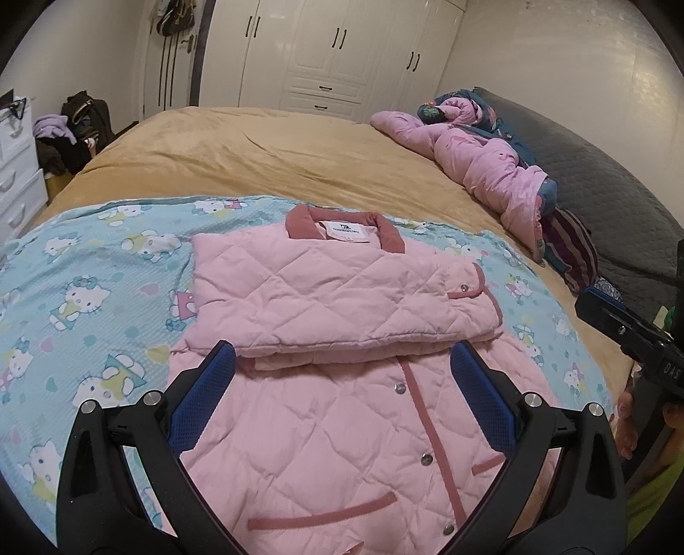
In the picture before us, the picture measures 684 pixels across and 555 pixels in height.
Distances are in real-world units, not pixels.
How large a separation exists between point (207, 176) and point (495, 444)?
28.77 inches

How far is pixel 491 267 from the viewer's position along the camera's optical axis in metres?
0.614

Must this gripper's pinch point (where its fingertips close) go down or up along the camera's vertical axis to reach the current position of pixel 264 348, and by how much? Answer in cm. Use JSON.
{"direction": "down", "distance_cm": 4.5}

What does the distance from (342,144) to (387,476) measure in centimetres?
116.5

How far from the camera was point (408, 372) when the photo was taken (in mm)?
320

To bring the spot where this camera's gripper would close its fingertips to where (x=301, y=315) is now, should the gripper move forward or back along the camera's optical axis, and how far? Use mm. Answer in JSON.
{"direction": "forward", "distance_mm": 160}

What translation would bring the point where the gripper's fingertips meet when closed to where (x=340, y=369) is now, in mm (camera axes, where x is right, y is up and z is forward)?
(-1, -85, 177)

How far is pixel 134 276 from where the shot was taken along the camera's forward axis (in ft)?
1.070

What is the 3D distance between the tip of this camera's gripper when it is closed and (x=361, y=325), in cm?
16.9

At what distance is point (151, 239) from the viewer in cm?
37.7

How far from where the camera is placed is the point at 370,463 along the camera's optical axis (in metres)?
0.217

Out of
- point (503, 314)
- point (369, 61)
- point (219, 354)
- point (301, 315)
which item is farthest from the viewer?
point (369, 61)

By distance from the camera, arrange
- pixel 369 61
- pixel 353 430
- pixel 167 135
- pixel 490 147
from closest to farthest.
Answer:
1. pixel 353 430
2. pixel 167 135
3. pixel 490 147
4. pixel 369 61

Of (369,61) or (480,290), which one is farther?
(369,61)

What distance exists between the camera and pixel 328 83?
6.760 ft

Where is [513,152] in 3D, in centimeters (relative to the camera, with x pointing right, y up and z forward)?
(77.1, 53.8, 90.5)

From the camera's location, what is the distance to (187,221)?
0.448 metres

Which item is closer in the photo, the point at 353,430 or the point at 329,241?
the point at 353,430

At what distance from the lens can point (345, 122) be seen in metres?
1.475

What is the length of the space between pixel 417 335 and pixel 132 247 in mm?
482

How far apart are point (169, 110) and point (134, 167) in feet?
3.006

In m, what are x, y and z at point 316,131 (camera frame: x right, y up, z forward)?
(-0.121, 0.675, 1.133)

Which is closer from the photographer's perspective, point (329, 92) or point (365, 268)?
point (365, 268)

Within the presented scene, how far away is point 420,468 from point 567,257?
0.940 m

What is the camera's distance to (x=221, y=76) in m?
1.710

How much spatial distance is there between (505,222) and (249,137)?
1050mm

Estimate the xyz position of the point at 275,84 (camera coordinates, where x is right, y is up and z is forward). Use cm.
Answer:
(-61.9, 174.6, 193.2)
